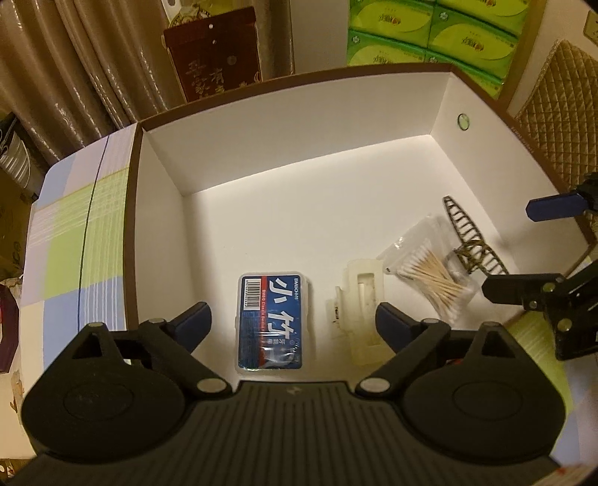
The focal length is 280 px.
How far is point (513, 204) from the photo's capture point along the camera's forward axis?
22.4cm

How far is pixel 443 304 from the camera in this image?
219 millimetres

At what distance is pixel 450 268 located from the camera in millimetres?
236

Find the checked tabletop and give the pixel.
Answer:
(75,224)

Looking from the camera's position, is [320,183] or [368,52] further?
[368,52]

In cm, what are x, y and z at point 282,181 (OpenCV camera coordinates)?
(-1.5, -6.8, 28.9)

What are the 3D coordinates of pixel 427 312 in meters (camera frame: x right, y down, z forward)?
(0.117, 0.060, 0.231)

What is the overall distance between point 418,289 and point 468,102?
21.1 cm

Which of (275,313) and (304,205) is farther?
(304,205)

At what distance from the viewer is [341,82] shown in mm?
225

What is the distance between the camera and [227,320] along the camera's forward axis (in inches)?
9.17

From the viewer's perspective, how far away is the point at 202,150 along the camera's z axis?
0.25m

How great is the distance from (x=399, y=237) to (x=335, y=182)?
0.284 ft

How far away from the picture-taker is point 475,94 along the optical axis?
0.732 ft

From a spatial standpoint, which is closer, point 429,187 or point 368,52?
point 429,187

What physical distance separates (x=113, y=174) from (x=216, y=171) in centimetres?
16.5

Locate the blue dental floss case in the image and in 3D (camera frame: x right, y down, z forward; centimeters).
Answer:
(273, 323), at (-1.8, 5.8, 20.4)

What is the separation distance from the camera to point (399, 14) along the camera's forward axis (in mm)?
308

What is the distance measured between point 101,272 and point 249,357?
19.6 cm
